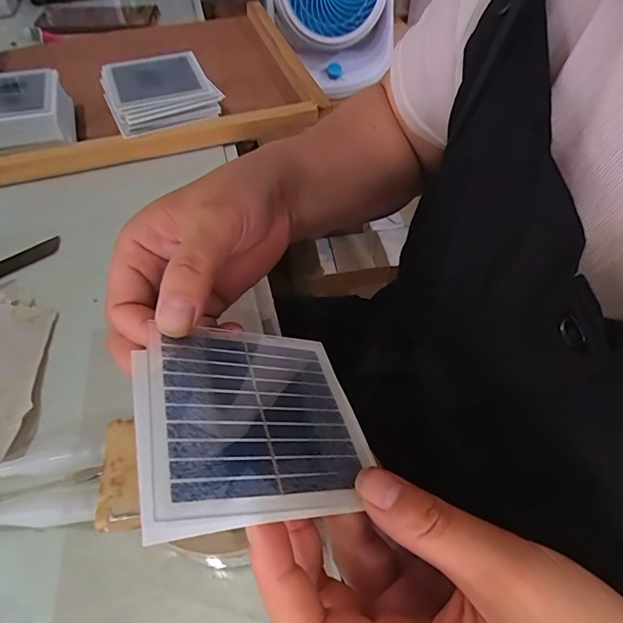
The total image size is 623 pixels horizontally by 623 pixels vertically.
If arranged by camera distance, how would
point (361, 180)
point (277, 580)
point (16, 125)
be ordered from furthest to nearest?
1. point (16, 125)
2. point (361, 180)
3. point (277, 580)

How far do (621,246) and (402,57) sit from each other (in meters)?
0.22

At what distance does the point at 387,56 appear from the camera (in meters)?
0.83

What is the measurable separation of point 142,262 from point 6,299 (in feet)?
0.60

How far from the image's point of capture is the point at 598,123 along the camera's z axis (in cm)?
17.5

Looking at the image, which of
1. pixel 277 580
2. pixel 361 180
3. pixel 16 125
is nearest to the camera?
pixel 277 580

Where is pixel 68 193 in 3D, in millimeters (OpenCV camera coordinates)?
(-236, -115, 431)

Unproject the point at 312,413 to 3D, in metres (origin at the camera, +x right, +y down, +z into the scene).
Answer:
(0.000, 0.045, 0.196)

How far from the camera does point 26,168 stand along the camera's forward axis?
1.366ft

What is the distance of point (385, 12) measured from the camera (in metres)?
0.79

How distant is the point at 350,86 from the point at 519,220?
0.76 metres

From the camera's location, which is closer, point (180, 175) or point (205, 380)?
point (205, 380)

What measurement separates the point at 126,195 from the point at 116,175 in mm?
21

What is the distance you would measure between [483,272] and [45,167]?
0.42 m

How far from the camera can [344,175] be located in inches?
12.04

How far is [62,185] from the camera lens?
43.0 centimetres

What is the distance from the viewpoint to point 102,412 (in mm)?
283

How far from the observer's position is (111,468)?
0.695ft

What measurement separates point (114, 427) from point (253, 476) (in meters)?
0.10

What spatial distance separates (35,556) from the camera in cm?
23.0

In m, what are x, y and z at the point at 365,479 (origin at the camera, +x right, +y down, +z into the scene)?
(0.021, 0.064, 0.169)

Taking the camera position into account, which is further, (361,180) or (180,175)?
(180,175)
